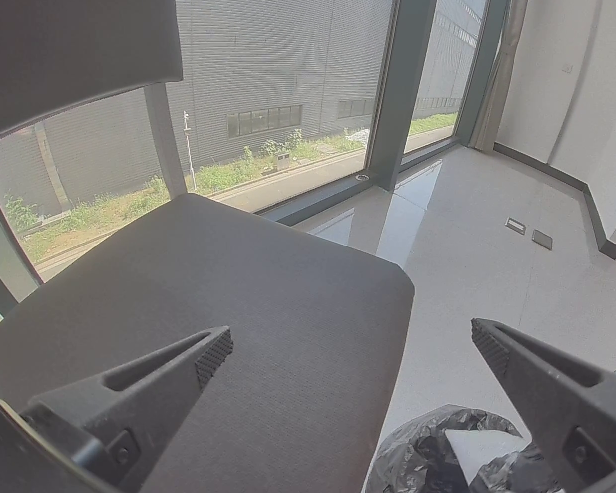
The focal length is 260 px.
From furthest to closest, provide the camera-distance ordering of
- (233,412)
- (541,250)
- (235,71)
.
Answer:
1. (541,250)
2. (235,71)
3. (233,412)

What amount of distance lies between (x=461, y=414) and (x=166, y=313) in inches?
16.79

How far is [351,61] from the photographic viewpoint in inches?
33.47

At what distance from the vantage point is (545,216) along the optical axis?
1214 mm

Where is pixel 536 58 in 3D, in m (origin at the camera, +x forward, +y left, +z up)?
(1.360, -2.046, 1.627)

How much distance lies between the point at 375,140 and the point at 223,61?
34.02 inches

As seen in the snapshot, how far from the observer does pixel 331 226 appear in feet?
3.480

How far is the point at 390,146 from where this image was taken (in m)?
1.167

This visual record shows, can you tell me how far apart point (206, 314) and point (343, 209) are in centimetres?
98.6

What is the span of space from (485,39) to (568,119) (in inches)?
43.62

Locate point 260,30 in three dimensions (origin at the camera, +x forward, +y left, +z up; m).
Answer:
(0.573, 0.157, 0.597)

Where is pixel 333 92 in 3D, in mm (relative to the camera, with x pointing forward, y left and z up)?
(892, -89, 601)

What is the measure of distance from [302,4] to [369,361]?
0.919m

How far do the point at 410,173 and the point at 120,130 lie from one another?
4.880ft

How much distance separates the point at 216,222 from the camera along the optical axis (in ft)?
1.096

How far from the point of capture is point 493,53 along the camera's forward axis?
4.821 ft

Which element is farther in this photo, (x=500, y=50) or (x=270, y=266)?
(x=500, y=50)

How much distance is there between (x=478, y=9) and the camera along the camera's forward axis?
1.202 m

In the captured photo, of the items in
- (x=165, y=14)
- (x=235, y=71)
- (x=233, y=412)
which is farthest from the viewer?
(x=235, y=71)

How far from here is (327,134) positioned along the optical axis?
100.9 cm

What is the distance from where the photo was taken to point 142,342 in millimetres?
206

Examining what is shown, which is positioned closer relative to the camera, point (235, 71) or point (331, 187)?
point (235, 71)
